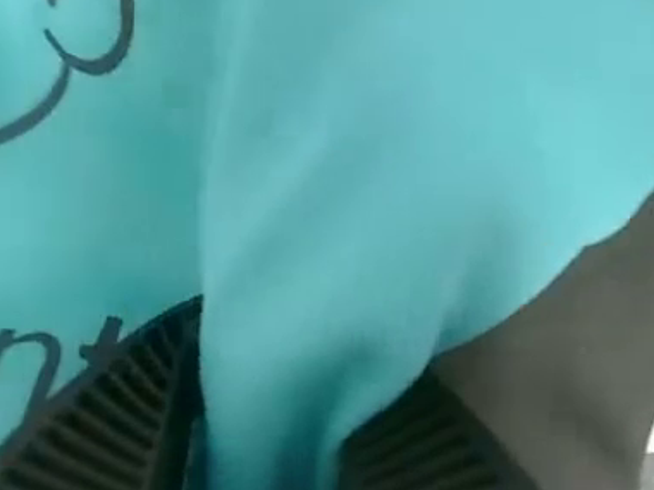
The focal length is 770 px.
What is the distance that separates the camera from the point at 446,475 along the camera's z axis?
0.305 feet

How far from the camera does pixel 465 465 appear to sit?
0.095 metres

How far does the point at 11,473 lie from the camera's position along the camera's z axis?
0.288 feet

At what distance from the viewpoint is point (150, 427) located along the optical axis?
9.9 cm

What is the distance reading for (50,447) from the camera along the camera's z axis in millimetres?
93

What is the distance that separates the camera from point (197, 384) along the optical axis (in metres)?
0.118

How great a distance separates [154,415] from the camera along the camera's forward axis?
0.100m

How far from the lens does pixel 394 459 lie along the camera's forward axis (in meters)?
0.096

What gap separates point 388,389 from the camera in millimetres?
110
